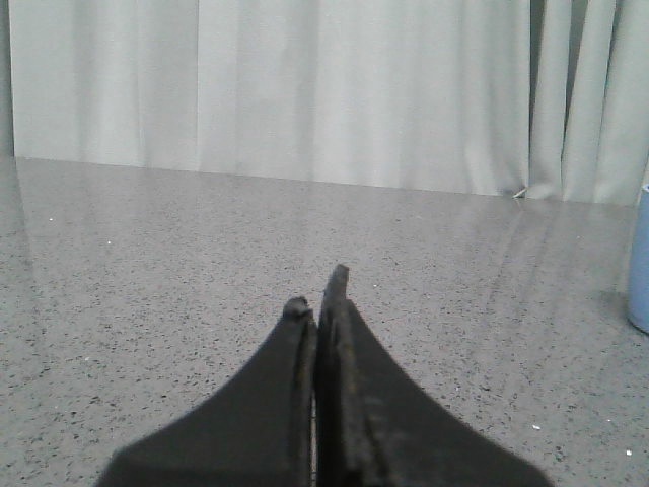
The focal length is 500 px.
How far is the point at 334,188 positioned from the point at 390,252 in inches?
10.74

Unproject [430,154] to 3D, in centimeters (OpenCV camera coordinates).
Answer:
(16.4, -10.4, 77.9)

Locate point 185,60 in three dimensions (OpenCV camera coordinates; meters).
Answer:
(-0.206, -0.235, 0.733)

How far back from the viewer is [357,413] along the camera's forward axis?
0.228 ft

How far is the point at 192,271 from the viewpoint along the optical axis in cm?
42.3

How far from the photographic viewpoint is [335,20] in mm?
719

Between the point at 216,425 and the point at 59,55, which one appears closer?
the point at 216,425

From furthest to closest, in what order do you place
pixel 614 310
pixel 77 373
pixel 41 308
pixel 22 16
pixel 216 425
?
1. pixel 22 16
2. pixel 614 310
3. pixel 41 308
4. pixel 77 373
5. pixel 216 425

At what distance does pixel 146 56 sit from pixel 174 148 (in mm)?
138

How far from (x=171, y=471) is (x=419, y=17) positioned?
29.41 inches

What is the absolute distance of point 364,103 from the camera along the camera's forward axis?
75.6 centimetres

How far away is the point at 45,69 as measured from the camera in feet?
2.44

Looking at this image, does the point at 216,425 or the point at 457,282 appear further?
the point at 457,282

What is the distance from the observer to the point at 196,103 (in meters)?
0.75

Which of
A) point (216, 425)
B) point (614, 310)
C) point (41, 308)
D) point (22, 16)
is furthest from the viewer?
point (22, 16)

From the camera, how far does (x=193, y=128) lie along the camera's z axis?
0.77 m

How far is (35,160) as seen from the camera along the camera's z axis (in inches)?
30.79

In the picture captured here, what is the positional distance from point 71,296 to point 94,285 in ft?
0.07

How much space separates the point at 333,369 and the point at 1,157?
86.4cm

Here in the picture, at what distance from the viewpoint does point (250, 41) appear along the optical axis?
72.3 cm

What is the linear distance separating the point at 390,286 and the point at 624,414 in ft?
0.61

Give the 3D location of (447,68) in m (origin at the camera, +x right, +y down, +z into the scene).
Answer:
(0.180, -0.224, 0.733)

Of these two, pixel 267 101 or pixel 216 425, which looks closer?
pixel 216 425
